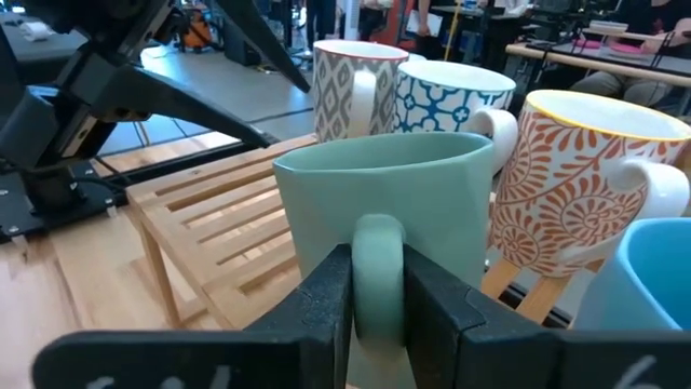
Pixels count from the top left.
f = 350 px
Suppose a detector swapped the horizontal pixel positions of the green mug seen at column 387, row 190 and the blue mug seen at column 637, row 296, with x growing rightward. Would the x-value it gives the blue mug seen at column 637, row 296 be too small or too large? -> Too small
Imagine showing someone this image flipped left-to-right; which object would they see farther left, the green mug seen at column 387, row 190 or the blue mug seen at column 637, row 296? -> The blue mug
